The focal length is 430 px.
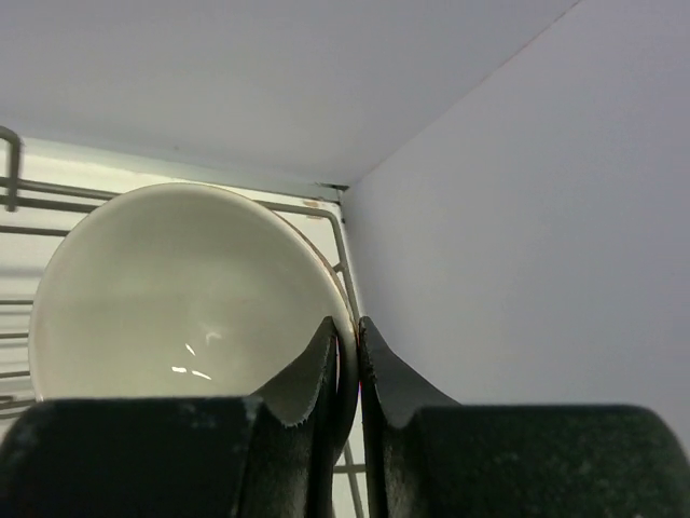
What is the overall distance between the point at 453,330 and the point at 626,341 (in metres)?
0.186

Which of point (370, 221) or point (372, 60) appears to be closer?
point (372, 60)

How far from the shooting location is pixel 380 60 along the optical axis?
1.382 ft

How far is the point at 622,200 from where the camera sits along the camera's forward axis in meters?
0.385

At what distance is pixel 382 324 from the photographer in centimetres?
60.2

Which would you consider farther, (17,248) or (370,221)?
(370,221)

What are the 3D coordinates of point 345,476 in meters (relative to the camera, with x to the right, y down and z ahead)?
(-0.009, 0.236, 0.474)

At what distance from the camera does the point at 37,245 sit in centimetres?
35.7

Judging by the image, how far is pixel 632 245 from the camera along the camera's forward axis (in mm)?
377

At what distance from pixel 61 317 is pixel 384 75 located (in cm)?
38.8

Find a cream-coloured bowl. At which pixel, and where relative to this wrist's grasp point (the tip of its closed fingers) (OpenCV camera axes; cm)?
(184, 290), offset (-6.7, -0.8, 2.2)

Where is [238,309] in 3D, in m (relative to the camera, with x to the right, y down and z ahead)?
(-0.047, 0.018, 0.175)

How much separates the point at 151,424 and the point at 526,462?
0.029 metres

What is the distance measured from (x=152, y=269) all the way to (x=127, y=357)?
3.7cm

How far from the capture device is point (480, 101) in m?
0.500

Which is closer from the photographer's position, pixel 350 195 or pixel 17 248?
pixel 17 248

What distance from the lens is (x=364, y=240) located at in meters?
0.639

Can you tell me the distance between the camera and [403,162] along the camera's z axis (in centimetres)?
59.0
